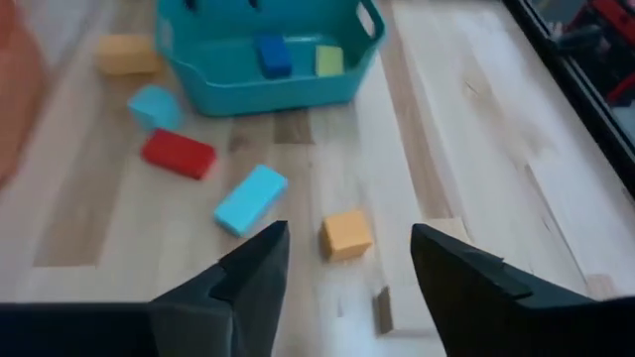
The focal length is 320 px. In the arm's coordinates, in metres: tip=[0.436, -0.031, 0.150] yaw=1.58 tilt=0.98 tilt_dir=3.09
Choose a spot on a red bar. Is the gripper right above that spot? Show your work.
Red bar: at (178, 154)
Going straight down, the gripper lands at: (317, 326)
Error right in the picture: about -0.127 m
Error up in the picture: about 0.133 m
Picture right, in the arm's axes = (cos(yaw), sin(yaw)) = (cos(1.58), sin(1.58)) = (-0.009, 1.000)
Picture up, in the arm's axes = (-sin(yaw), cos(yaw)) = (-1.000, -0.009)
Move = error right * picture right + error up * picture up = -0.127 * (-0.009, 1.000) + 0.133 * (-1.000, -0.009) = (-0.132, -0.128) m
Target = tip + move = (0.436, -0.031) + (-0.132, -0.128) = (0.304, -0.159) m
Length of the move = sqrt((-0.132)^2 + (-0.128)^2) = 0.184 m
Lined up (within 0.02 m)? 0.184 >= 0.02, so no
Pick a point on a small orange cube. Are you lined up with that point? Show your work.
Small orange cube: at (346, 235)
Going straight down, the gripper lands at: (317, 326)
Error right in the picture: about 0.019 m
Error up in the picture: about 0.058 m
Picture right, in the arm's axes = (cos(yaw), sin(yaw)) = (cos(1.58), sin(1.58)) = (-0.009, 1.000)
Picture up, in the arm's axes = (-sin(yaw), cos(yaw)) = (-1.000, -0.009)
Move = error right * picture right + error up * picture up = 0.019 * (-0.009, 1.000) + 0.058 * (-1.000, -0.009) = (-0.058, 0.018) m
Target = tip + move = (0.436, -0.031) + (-0.058, 0.018) = (0.378, -0.013) m
Length of the move = sqrt((-0.058)^2 + 0.018^2) = 0.061 m
Lined up (within 0.02 m)? 0.061 >= 0.02, so no
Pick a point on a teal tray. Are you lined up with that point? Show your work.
Teal tray: at (268, 55)
Going straight down, the gripper lands at: (317, 326)
Error right in the picture: about -0.062 m
Error up in the picture: about 0.272 m
Picture right, in the arm's axes = (cos(yaw), sin(yaw)) = (cos(1.58), sin(1.58)) = (-0.009, 1.000)
Picture up, in the arm's axes = (-sin(yaw), cos(yaw)) = (-1.000, -0.009)
Move = error right * picture right + error up * picture up = -0.062 * (-0.009, 1.000) + 0.272 * (-1.000, -0.009) = (-0.271, -0.064) m
Target = tip + move = (0.436, -0.031) + (-0.271, -0.064) = (0.165, -0.095) m
Length of the move = sqrt((-0.271)^2 + (-0.064)^2) = 0.278 m
Lined up (within 0.02 m)? 0.278 >= 0.02, so no
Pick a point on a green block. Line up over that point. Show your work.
Green block: at (329, 60)
Going straight down, the gripper lands at: (317, 326)
Error right in the picture: about 0.008 m
Error up in the picture: about 0.276 m
Picture right, in the arm's axes = (cos(yaw), sin(yaw)) = (cos(1.58), sin(1.58)) = (-0.009, 1.000)
Picture up, in the arm's axes = (-sin(yaw), cos(yaw)) = (-1.000, -0.009)
Move = error right * picture right + error up * picture up = 0.008 * (-0.009, 1.000) + 0.276 * (-1.000, -0.009) = (-0.276, 0.006) m
Target = tip + move = (0.436, -0.031) + (-0.276, 0.006) = (0.160, -0.025) m
Length of the move = sqrt((-0.276)^2 + 0.006^2) = 0.276 m
Lined up to begin with (within 0.02 m)? 0.276 >= 0.02, so no
